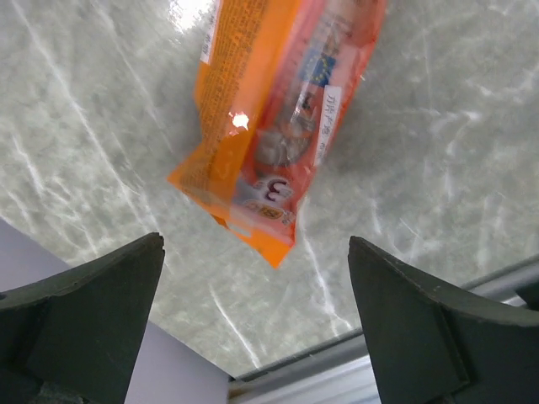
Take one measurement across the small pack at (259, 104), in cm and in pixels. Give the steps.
Real span ≈ 6.3 cm
Opposite edges: (196, 79), (335, 135)
Apparent span = sqrt((335 - 196)^2 + (135 - 79)^2) = 150 px
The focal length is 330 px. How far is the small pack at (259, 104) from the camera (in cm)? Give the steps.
Depth = focal length * real span / apparent span = 330 * 6.3 / 150 = 13.9 cm
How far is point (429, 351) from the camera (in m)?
0.074
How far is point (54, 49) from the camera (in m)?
0.152
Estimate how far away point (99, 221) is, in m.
0.208
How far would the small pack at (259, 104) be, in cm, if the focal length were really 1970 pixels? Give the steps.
Depth = focal length * real span / apparent span = 1970 * 6.3 / 150 = 82.7 cm
